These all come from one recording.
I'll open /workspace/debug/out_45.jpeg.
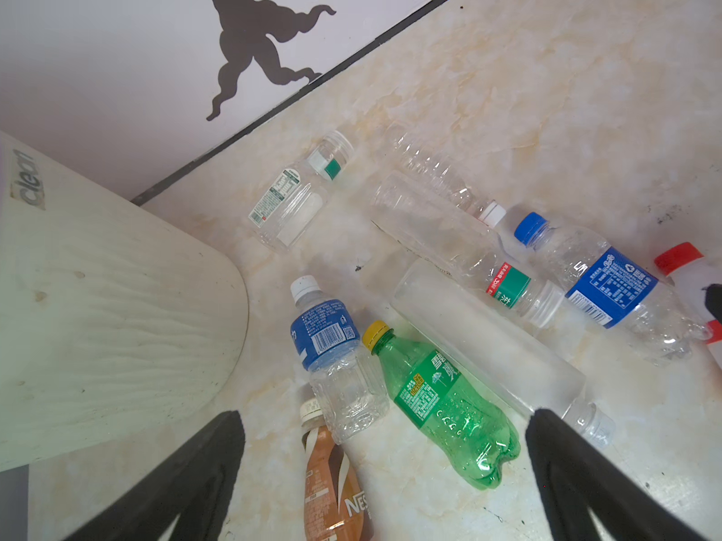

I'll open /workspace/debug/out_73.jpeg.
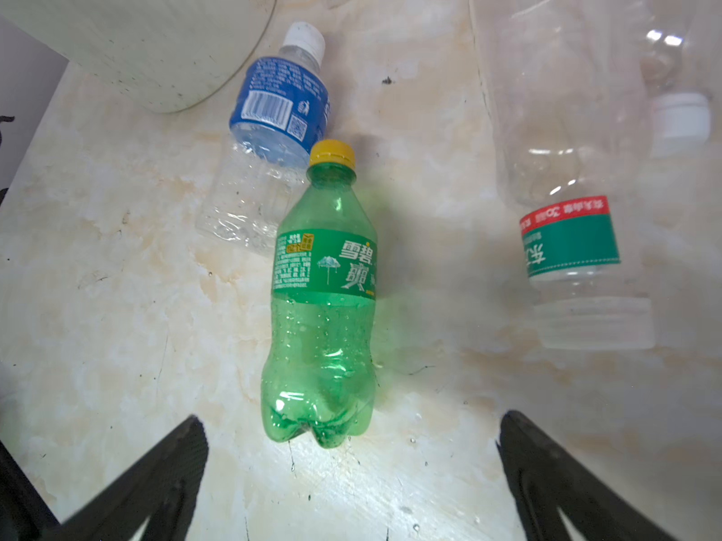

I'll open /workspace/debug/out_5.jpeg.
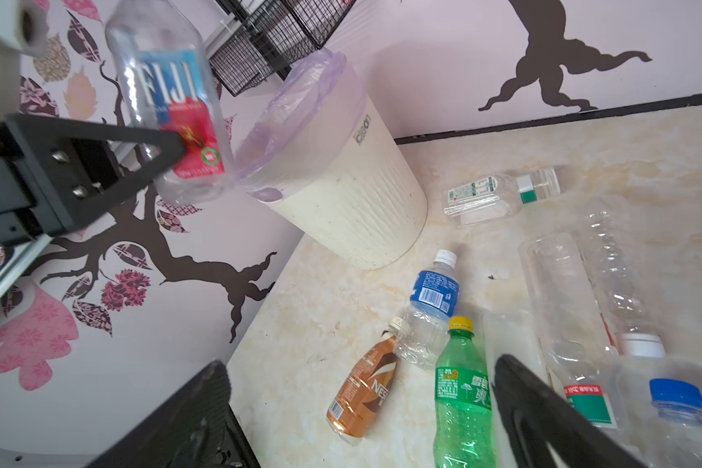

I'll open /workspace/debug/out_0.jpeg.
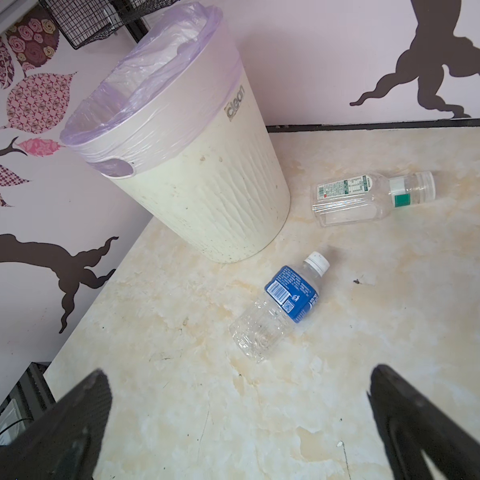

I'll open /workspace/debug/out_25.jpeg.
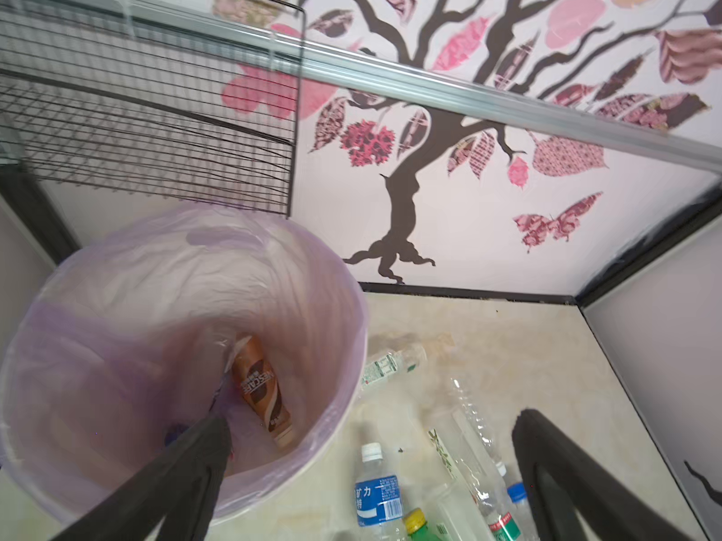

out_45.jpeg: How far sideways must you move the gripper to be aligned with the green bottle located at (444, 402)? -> right by 56mm
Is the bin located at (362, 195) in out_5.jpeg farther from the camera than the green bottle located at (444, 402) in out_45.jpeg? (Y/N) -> Y
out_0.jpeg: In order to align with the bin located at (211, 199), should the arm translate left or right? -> left
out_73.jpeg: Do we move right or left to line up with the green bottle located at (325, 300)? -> left
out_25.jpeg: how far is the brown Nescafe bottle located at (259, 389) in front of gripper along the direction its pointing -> approx. 255mm
